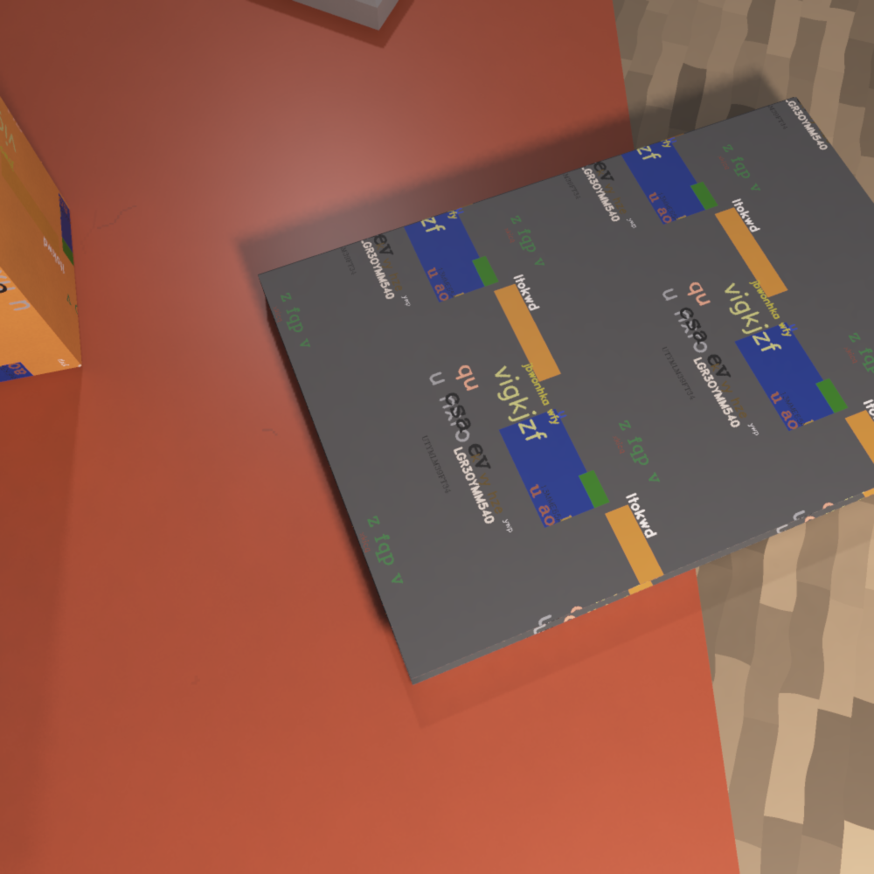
If you measured from the camera, how much farther would point (831, 275) be than point (440, 736), in cm? -> By about 3.9 cm.
If you measured from the camera, how much farther would point (266, 81) be than point (409, 467), in cm? -> By about 7.2 cm.
Tell me the distance from the camera to the book near (593, 378). I need it in cm. -> Around 25.4 cm.
Need the closer of point (319, 343) and point (289, 69) to the camera. -> Pretty sure it's point (319, 343).
how far away is point (462, 364) from the camera in this shot
I need it in cm. -> Estimated at 25.5 cm.
Roughly how far is point (440, 736) from point (831, 275) in the actual scene, in cm? -> About 18.2 cm apart.
